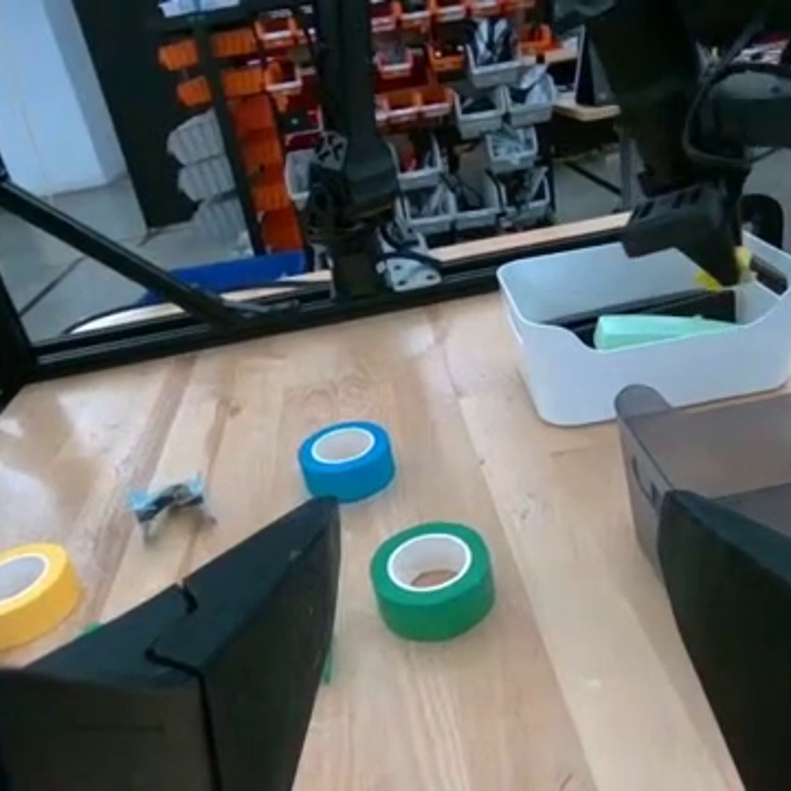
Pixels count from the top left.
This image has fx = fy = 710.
Prompt: Measure the width of the green roll near (433,578) from the image.
Response: 0.057 m

Prompt: How far should the jaws open to grab the blue roll near (346,451)?
Response: 0.058 m

Prompt: How far off is the blue roll near (346,451) from whoever took this picture?
Response: 0.476 m

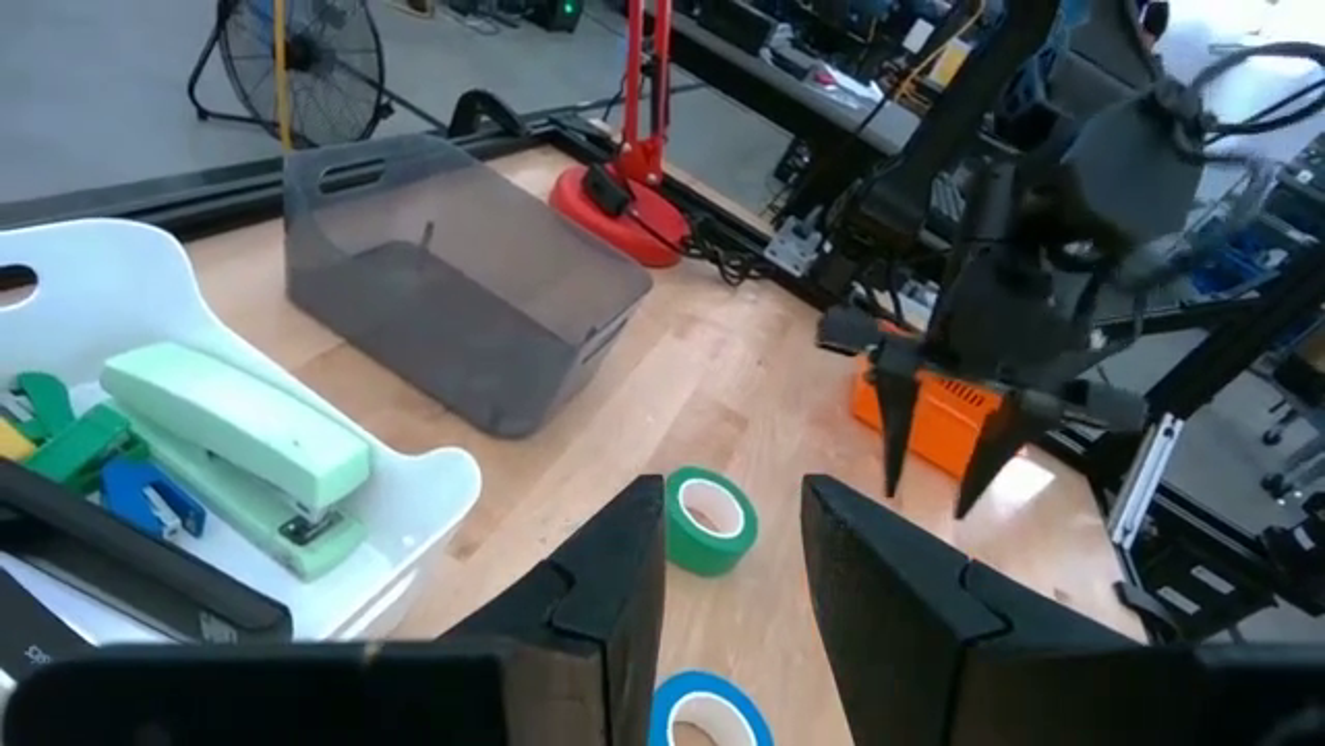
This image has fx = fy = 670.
Prompt: Measure the width of the pale green stapler from the image.
Response: 0.056 m

Prompt: How far off is the grey bin from whoever took this picture?
Response: 0.481 m

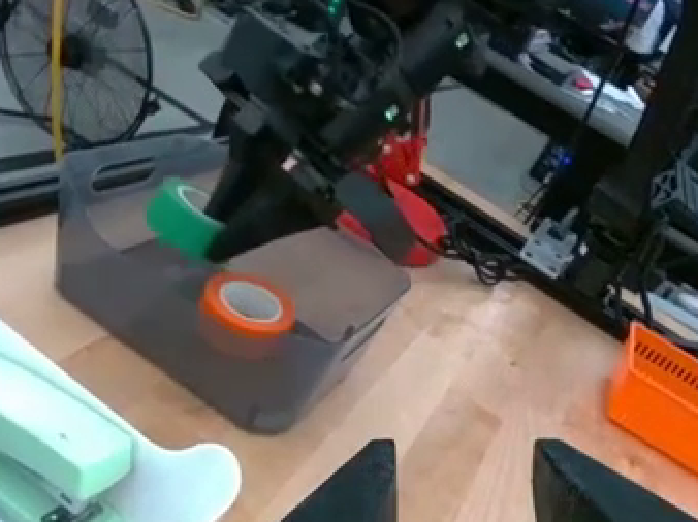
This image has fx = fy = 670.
Prompt: How far off is the grey bin from whoever took this picture?
Response: 0.376 m

